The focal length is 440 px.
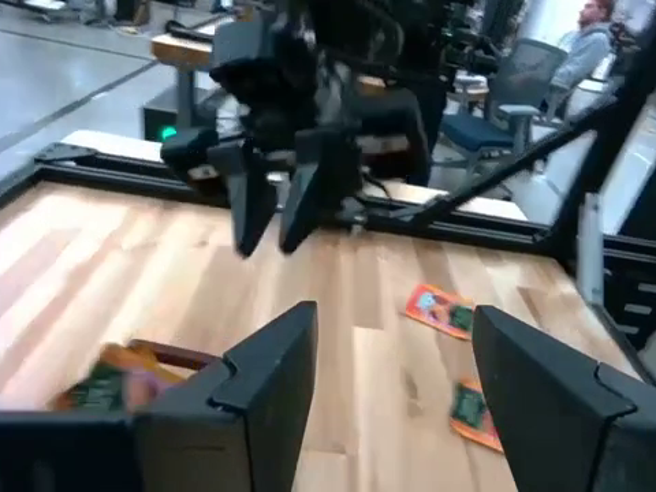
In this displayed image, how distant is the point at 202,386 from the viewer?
0.213ft

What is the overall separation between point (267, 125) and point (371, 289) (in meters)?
0.263

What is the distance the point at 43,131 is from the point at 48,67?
1.374m

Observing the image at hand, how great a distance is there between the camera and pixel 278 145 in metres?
0.311

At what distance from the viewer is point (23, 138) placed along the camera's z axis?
260.7 centimetres

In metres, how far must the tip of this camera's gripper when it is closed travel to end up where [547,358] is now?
0.039

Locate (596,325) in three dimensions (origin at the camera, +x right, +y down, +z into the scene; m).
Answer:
(0.331, 0.099, 0.516)

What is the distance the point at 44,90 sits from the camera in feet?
10.825

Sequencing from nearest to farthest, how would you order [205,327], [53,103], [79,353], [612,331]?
[79,353] → [205,327] → [612,331] → [53,103]

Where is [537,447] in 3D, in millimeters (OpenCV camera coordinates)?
(37, 35, 74)

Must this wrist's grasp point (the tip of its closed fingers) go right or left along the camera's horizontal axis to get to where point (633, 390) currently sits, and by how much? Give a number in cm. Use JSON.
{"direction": "right", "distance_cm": 2.6}

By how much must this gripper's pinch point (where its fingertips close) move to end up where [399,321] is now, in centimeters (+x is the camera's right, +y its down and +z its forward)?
(5.8, 6.2, 36.4)

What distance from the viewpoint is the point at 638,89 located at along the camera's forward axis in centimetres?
50.7

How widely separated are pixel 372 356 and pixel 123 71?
14.091 feet

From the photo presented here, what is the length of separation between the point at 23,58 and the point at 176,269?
4.378m

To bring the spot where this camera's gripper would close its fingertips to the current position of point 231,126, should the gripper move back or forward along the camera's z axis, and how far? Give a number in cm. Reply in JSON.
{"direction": "forward", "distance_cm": 21.1}

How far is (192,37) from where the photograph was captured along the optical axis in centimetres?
158.4

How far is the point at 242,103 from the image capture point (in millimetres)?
311

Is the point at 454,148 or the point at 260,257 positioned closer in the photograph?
the point at 260,257

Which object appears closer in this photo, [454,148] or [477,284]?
[477,284]

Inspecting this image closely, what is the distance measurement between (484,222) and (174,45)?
1.272 meters

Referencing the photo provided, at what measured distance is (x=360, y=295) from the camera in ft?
1.646

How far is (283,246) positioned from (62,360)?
235mm

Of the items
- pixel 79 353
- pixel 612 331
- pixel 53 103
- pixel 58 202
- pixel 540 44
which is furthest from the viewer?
pixel 53 103

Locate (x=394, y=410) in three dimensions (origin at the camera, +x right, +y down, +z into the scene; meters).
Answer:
(0.057, 0.141, 0.373)

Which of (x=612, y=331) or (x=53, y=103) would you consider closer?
(x=612, y=331)

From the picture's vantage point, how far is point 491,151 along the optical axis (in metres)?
2.778
